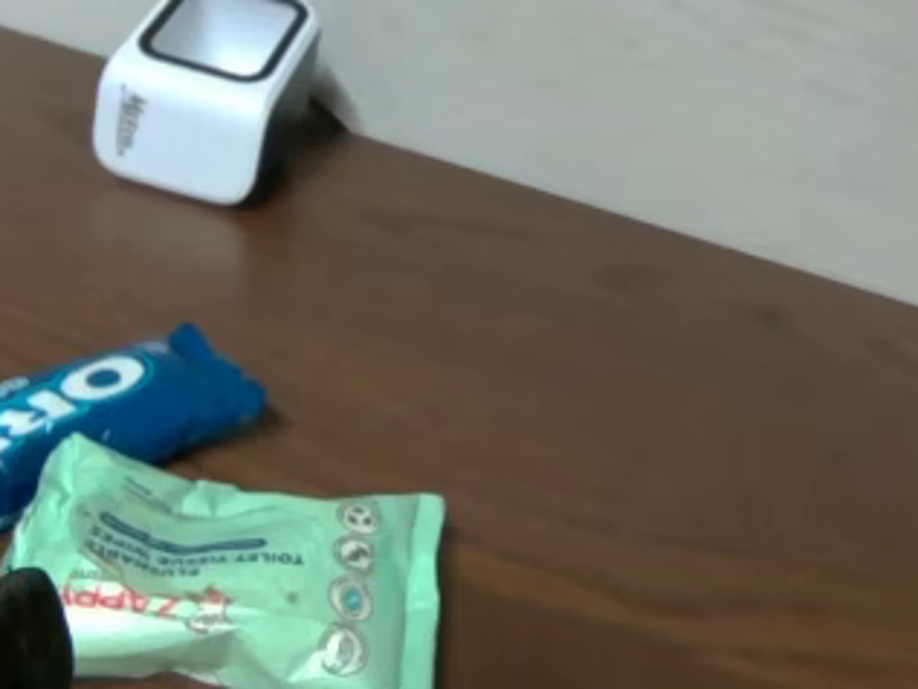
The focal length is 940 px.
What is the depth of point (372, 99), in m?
0.614
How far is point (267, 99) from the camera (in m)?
0.479
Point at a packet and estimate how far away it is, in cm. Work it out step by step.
Location: (250, 592)
Edges: (9, 552), (435, 622)
Size in the image = √((435 − 9)² + (622 − 552)²) = 432 px
Actual size ≈ 12.0 cm
Depth = focal length × actual size ÷ size in the image = 940 × 12.0 ÷ 432 = 26.1 cm
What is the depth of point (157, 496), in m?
0.286
